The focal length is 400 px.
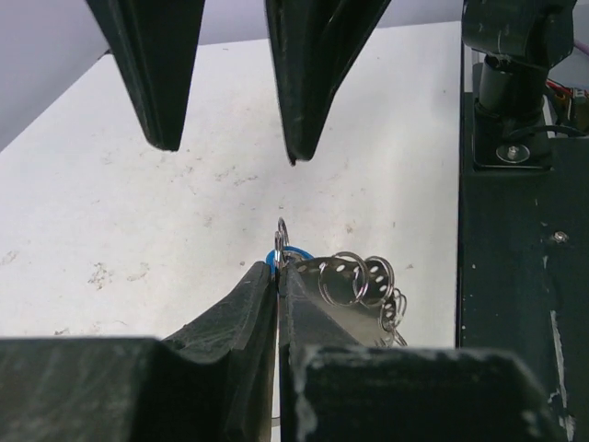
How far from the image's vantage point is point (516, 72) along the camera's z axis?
391mm

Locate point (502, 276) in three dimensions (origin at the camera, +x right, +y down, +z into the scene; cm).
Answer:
(16.9, 4.5, 32.4)

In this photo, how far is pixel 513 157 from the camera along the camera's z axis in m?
0.398

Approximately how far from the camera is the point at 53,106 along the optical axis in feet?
2.374

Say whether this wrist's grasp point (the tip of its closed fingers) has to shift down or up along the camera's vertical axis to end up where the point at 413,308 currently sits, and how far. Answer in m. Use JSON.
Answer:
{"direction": "down", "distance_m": 0.052}

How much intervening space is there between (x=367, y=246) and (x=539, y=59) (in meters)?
0.231

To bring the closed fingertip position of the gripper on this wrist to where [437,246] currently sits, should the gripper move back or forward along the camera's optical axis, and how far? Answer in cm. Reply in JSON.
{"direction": "forward", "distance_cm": 20.8}

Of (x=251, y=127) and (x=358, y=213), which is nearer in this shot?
(x=358, y=213)

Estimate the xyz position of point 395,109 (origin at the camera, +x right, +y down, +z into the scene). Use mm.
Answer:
(127, -140, 503)

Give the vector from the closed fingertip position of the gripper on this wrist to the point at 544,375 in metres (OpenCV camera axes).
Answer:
(0.177, 0.086, 0.120)

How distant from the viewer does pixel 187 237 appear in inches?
16.86

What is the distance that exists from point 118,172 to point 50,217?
10.2 centimetres

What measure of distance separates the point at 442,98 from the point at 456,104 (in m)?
0.022

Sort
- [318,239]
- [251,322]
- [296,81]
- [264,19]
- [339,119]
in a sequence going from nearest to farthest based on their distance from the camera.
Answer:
[251,322] → [296,81] → [318,239] → [339,119] → [264,19]

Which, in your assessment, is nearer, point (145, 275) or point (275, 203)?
point (145, 275)

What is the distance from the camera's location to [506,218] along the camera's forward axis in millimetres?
360

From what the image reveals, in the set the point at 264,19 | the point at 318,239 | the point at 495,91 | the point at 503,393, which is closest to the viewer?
the point at 503,393

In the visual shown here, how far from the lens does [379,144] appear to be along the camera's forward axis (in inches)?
18.30

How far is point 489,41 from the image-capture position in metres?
0.369

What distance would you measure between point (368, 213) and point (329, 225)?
0.133ft

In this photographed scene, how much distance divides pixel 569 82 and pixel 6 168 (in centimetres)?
79.1

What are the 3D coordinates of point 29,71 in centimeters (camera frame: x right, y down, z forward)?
(-49.4, -27.9, 73.4)

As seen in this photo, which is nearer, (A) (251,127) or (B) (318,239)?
(B) (318,239)

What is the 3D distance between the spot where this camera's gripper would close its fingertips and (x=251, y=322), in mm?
61

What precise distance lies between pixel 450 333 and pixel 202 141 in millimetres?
395

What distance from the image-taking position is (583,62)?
1.611 ft

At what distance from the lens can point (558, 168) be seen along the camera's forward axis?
385mm
